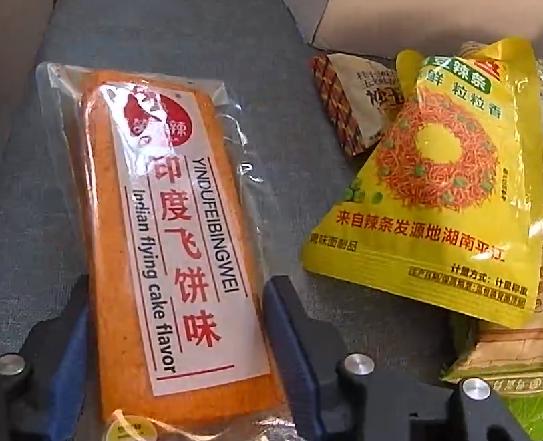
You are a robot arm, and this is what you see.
The additional distance from the camera to the spot at column 200, row 35, beyond the spot at column 275, row 166, is 3.0 centimeters.
Looking at the spot at column 87, row 39 and the orange cake packet near column 173, row 245, the one further back is the spot at column 87, row 39.
The z-distance from the camera to the spot at column 155, row 145 is 13.4 centimeters.
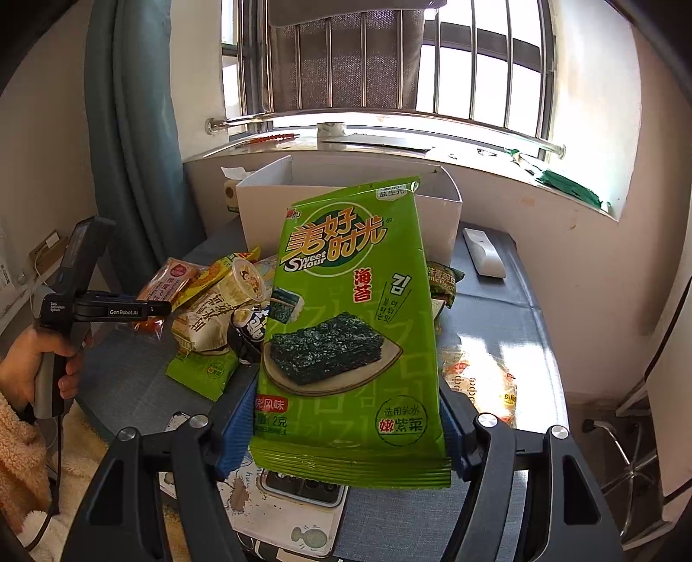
Looking at the green seaweed bag near column 350, row 329 and the spot at column 435, row 263, the one further back is the spot at column 435, row 263.
The z-distance from the camera to the spot at column 264, row 459 is 8.6 centimeters.
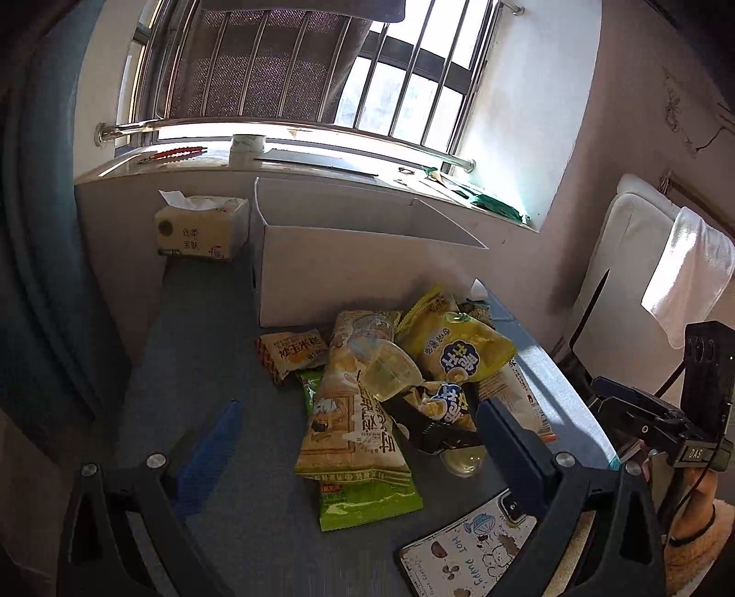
Looking at the green packet near column 368, row 503 and the spot at column 301, row 319, the one further back is the spot at column 301, row 319.
The z-distance from the camera to the spot at column 421, row 361 is 27.5 centimeters.
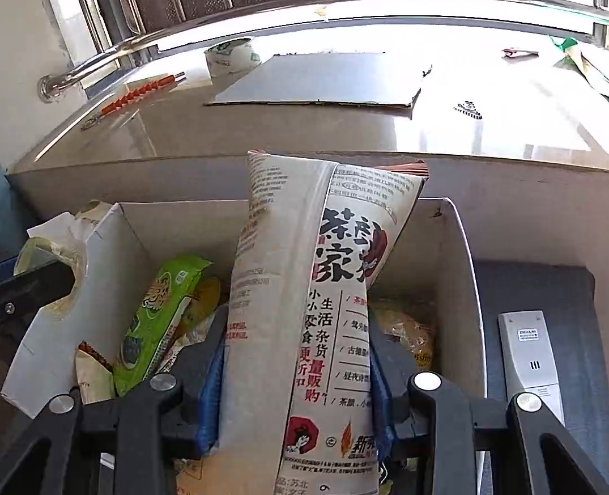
Looking at the remote near column 531, row 362 and the tall white bag near column 315, row 334, the one further back is the remote.
The z-distance from the camera to the spot at column 464, row 339 is 17.4 centimeters.
